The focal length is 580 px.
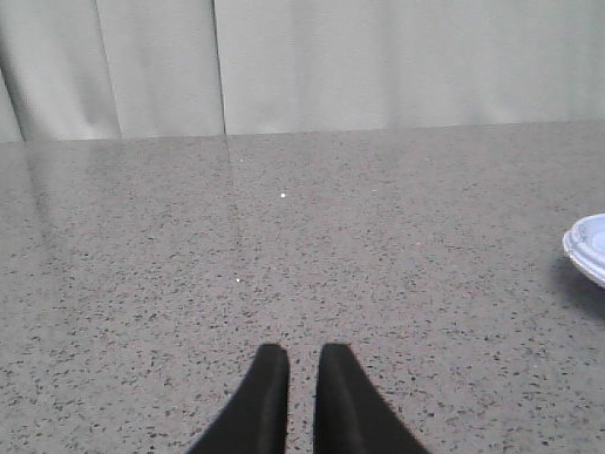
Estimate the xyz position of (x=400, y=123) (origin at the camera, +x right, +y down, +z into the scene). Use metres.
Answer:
(0.105, -0.110, 0.617)

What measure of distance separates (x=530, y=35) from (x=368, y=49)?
0.518 ft

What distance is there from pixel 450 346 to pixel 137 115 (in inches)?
18.44

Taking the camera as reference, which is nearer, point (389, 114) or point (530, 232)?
point (530, 232)

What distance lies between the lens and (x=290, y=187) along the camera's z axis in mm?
473

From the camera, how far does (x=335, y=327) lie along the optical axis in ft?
0.934

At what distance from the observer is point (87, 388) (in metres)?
0.255

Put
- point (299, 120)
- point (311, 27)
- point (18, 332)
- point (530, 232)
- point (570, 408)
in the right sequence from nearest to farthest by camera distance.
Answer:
point (570, 408) → point (18, 332) → point (530, 232) → point (311, 27) → point (299, 120)

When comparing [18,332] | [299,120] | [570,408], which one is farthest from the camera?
[299,120]

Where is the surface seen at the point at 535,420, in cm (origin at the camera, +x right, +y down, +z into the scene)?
(8.8, 7.3, 22.1)

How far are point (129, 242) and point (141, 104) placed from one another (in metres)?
0.272

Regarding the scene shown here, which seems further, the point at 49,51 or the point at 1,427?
the point at 49,51

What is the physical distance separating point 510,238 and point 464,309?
91 millimetres

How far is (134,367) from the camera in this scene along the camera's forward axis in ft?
0.874

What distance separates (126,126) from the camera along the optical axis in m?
0.629

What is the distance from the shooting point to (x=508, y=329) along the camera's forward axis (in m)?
0.275

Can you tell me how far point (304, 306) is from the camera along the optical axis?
0.305 meters

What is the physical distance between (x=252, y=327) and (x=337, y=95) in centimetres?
37.2

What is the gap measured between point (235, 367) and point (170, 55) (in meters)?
0.426

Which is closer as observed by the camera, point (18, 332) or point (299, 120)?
point (18, 332)

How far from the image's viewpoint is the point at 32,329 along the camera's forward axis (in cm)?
30.3

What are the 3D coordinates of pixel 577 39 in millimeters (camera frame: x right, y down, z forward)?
(269, -184, 568)

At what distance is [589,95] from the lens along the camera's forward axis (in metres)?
0.588
